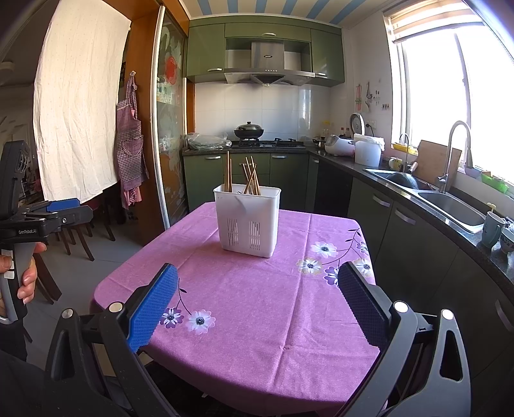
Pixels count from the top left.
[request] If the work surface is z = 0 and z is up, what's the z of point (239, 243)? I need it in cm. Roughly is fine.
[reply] It's 3 cm up.
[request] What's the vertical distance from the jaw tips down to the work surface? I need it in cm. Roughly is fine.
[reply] The drop is 21 cm.
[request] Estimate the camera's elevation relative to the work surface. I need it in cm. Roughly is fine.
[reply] The camera is at 30 cm.
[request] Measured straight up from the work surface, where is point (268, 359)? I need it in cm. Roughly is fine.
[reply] It's 0 cm up.
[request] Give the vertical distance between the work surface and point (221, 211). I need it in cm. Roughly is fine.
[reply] It's 11 cm up.
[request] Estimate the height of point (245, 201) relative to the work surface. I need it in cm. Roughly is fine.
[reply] Its height is 14 cm.
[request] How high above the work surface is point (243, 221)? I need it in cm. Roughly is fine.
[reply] Its height is 9 cm.
